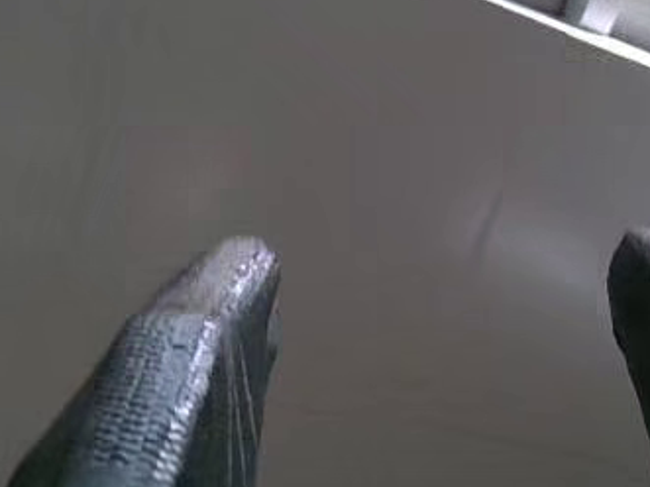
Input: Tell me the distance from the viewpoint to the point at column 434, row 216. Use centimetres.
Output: 39.2 centimetres.
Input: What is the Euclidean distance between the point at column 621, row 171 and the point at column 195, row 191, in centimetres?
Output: 20.9 centimetres.
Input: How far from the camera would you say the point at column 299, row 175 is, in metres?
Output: 0.380 metres.
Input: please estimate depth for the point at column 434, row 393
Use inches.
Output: 17.3 inches.
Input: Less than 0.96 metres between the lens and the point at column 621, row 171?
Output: Yes.
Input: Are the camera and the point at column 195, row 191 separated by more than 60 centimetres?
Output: No.
